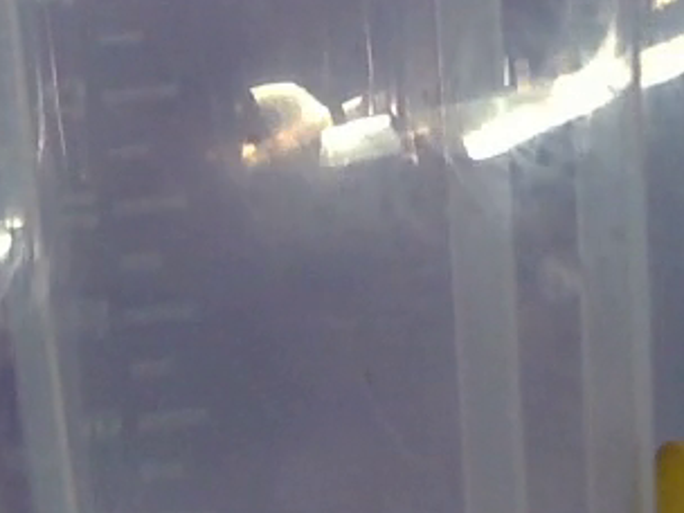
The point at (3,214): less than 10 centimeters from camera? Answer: no
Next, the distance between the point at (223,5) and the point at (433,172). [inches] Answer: I get 2.5 inches.
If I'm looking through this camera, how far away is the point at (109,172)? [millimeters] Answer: I'd estimate 199 millimeters.
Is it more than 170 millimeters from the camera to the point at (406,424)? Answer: yes
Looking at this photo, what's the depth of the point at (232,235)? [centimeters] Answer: It's roughly 20.8 centimeters from the lens.
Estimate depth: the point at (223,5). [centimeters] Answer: It's roughly 19.7 centimeters from the lens.
